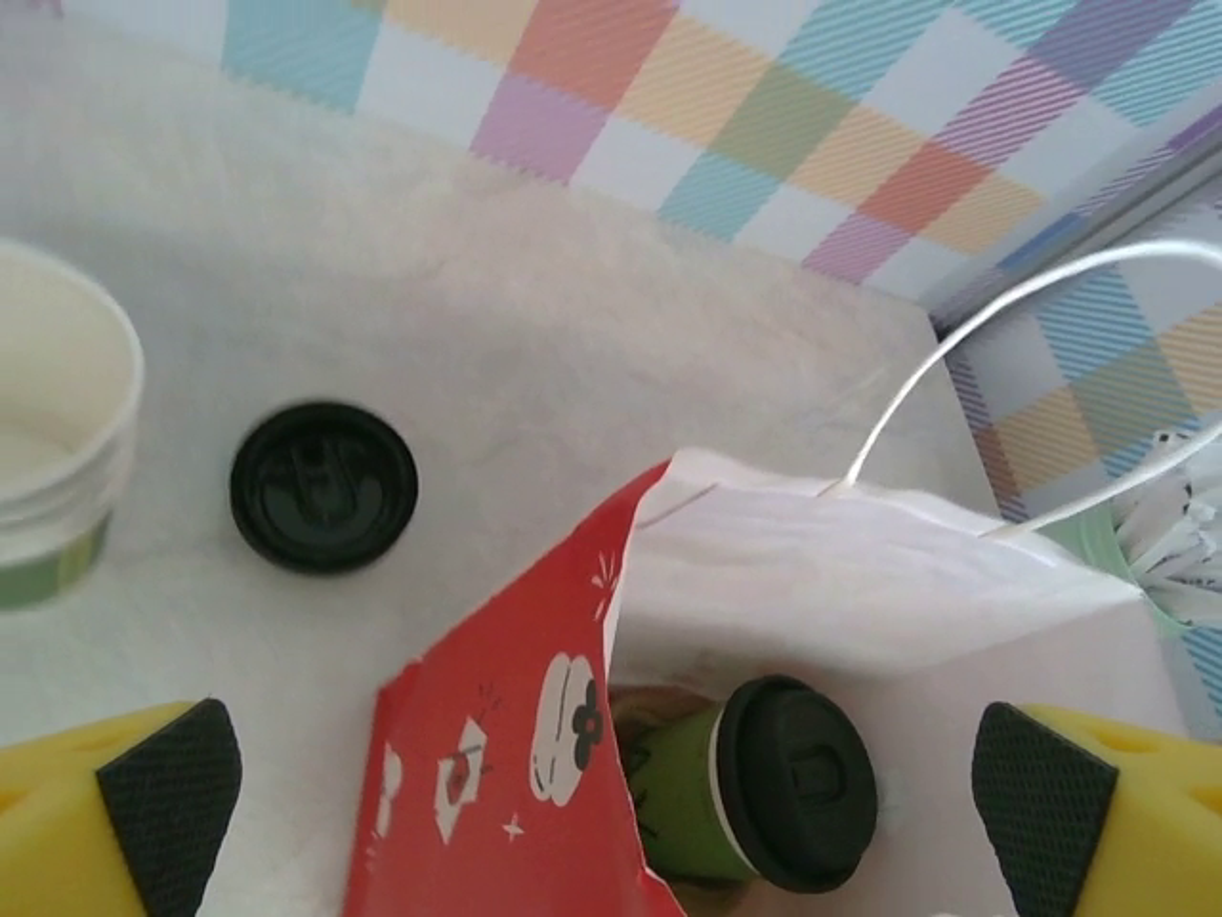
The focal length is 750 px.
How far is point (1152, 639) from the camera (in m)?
0.259
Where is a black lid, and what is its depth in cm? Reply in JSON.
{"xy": [325, 486], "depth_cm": 39.1}
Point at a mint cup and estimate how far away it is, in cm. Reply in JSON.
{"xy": [69, 344], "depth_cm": 25.0}
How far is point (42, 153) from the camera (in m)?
0.413
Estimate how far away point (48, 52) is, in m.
0.442
